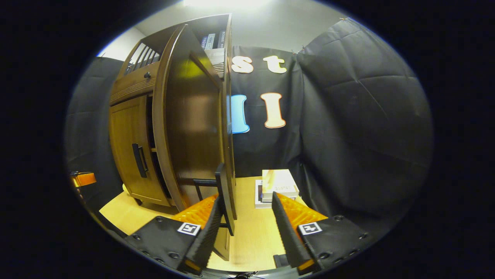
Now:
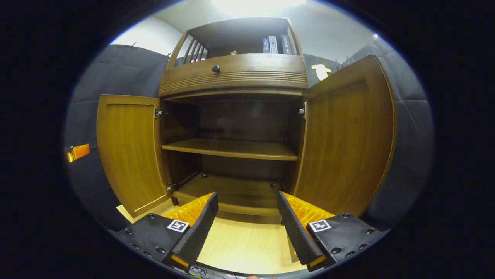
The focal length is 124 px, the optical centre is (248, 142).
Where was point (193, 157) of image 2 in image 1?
hidden
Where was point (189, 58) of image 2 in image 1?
[139, 65]
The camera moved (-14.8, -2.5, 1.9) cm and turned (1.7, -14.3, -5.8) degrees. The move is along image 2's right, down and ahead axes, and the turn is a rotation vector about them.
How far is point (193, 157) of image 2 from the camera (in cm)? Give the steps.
In image 1: hidden, so can't triangulate
Depth by eye ≈ 68.7 cm
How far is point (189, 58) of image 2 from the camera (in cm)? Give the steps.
In image 1: (139, 65)
Lens distortion: too large to triangulate
Depth by eye ≈ 49.3 cm
